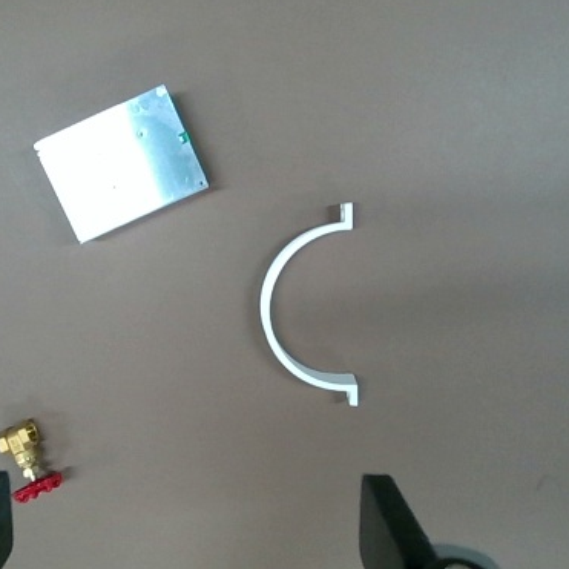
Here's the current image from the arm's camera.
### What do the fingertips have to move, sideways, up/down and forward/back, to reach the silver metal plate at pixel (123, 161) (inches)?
left 3.1, up 5.4, forward 15.2

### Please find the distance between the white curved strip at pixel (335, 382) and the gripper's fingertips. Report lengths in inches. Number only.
17.4

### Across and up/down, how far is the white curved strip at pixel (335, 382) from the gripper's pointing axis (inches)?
right 4.7, down 2.9

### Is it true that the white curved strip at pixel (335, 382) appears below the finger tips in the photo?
no

